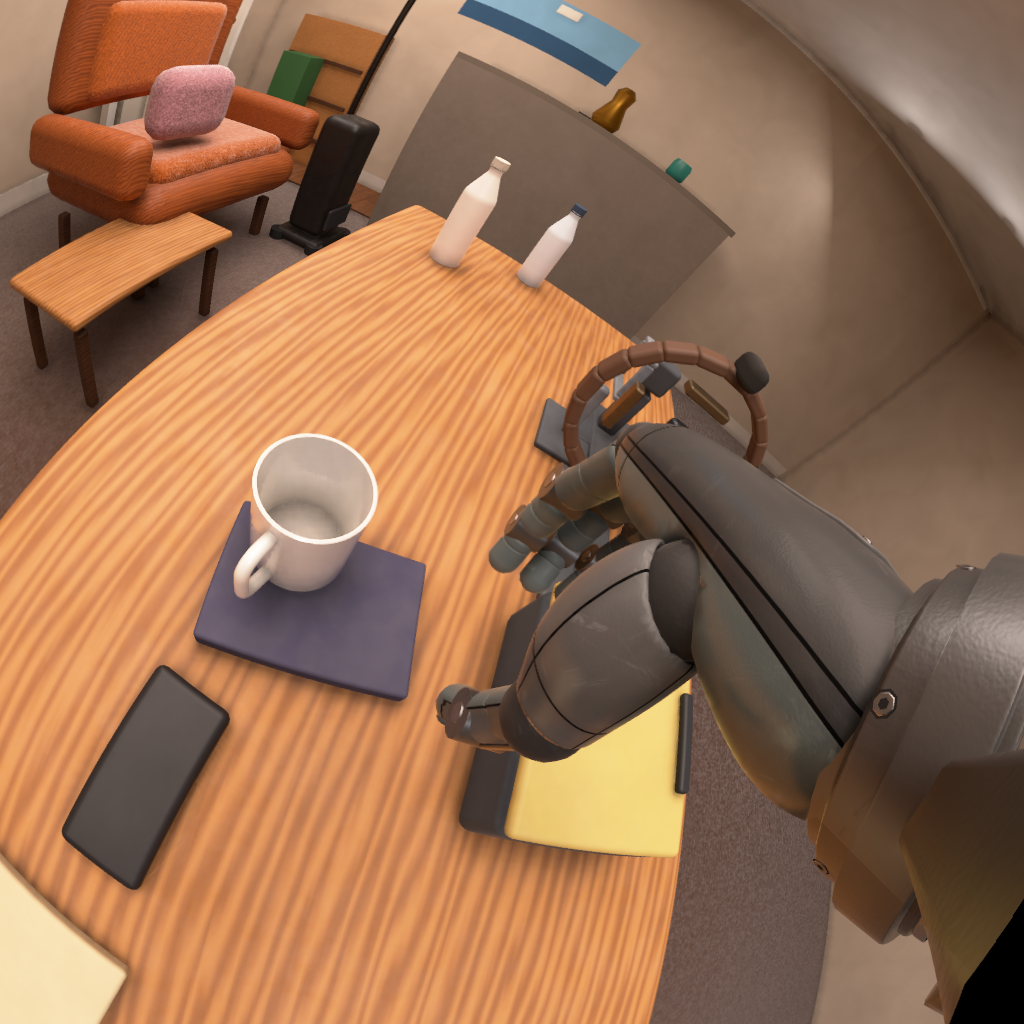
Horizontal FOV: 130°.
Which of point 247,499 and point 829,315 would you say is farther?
point 829,315

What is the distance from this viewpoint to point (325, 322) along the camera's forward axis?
539 millimetres

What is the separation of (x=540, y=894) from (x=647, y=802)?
138mm

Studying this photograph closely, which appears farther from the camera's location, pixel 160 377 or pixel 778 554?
pixel 160 377

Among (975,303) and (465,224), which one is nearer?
(465,224)

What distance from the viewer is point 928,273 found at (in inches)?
78.12

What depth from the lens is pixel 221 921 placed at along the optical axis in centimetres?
17.7

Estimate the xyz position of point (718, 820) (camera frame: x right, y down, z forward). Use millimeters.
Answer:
(839, 1254, 1401)

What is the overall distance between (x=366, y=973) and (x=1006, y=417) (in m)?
3.939

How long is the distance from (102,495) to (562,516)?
39.6 centimetres

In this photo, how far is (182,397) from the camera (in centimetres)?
37.3

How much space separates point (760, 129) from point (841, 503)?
2.825 meters

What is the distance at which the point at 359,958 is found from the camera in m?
0.209

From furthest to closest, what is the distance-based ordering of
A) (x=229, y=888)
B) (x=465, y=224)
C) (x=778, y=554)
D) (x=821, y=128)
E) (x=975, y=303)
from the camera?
(x=975, y=303) → (x=821, y=128) → (x=465, y=224) → (x=229, y=888) → (x=778, y=554)

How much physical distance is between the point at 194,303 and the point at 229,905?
1932mm

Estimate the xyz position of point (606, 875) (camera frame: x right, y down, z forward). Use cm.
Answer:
(9.6, 36.8, 34.6)

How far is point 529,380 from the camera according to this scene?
2.343 ft

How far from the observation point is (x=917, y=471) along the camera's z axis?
2361 mm

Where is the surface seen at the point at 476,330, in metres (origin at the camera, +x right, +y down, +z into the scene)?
(-0.060, -0.304, 0.714)

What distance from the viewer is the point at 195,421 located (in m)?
0.371

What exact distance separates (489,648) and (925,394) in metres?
4.054

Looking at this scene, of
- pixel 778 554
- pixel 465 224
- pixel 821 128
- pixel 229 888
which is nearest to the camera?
pixel 778 554

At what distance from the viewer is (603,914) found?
31.8cm
